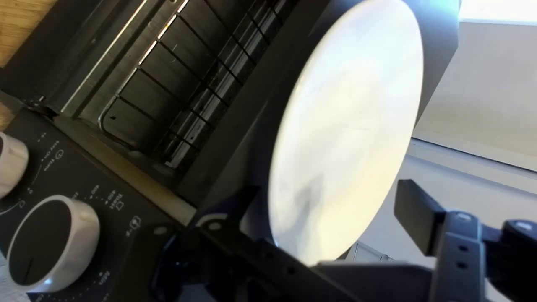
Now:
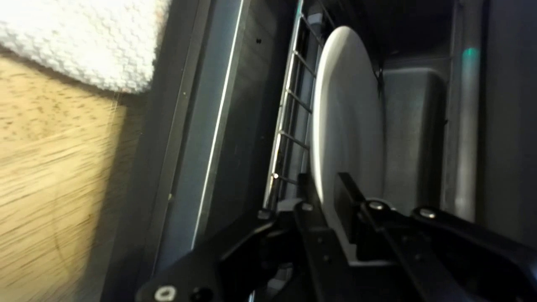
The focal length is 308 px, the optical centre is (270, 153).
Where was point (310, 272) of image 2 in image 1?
on the gripper
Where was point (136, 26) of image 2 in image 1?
out of view
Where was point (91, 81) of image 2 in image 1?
out of view
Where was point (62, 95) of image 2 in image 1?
out of view
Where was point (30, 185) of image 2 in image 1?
out of view
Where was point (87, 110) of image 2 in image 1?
out of view
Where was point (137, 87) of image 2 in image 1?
out of view
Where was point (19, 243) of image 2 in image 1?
out of view
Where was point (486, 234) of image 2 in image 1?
on the gripper
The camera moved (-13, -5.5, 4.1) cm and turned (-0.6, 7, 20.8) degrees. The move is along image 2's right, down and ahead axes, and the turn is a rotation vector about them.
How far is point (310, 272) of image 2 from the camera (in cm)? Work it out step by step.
Same point in image 1: it moves with the camera, so can't triangulate
Depth by eye ≈ 8.4 cm
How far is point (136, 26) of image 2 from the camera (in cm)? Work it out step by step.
Same point in image 1: out of view, so can't triangulate
Depth by eye ≈ 15.5 cm
